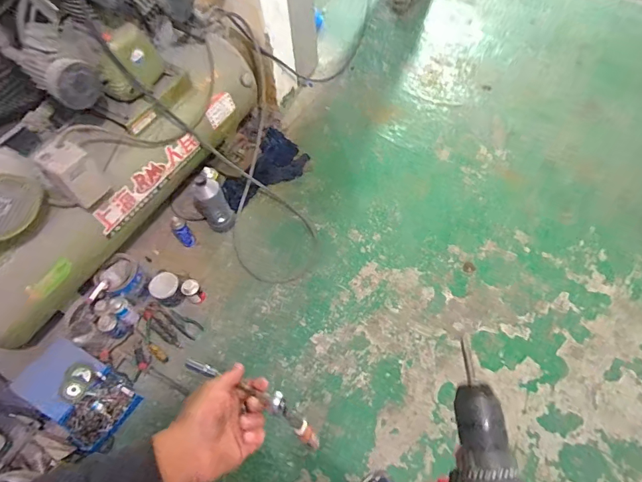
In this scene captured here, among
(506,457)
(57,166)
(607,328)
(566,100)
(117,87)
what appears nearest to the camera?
(506,457)

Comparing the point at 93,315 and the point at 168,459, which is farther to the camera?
the point at 93,315

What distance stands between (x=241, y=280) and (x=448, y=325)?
2.676 ft

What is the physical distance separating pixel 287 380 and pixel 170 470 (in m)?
1.045

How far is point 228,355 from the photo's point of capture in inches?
58.64

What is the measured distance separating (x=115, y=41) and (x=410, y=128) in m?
1.332

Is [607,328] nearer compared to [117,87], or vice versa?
[117,87]

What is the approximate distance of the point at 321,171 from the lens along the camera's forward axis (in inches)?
75.61

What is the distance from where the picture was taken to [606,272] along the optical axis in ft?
5.248

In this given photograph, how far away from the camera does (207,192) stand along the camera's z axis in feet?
5.087

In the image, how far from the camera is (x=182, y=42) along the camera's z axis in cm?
163.1

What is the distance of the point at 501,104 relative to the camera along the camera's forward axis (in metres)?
2.134

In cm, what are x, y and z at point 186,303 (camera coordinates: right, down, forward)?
(-51.6, 24.4, 159.5)

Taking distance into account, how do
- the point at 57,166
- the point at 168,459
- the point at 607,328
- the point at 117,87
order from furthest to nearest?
the point at 607,328 > the point at 117,87 > the point at 57,166 > the point at 168,459

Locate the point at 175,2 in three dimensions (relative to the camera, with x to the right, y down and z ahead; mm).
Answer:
(-476, -781, 1368)

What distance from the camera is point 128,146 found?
1415mm

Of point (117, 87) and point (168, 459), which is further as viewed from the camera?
point (117, 87)

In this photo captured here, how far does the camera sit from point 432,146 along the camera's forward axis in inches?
78.16

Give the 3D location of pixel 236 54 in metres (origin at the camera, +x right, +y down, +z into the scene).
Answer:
(-0.331, -0.733, 1.632)

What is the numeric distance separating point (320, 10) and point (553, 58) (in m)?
1.386

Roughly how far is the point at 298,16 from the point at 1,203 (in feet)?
4.793

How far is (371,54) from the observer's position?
7.799 ft

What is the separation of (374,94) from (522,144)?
31.58 inches
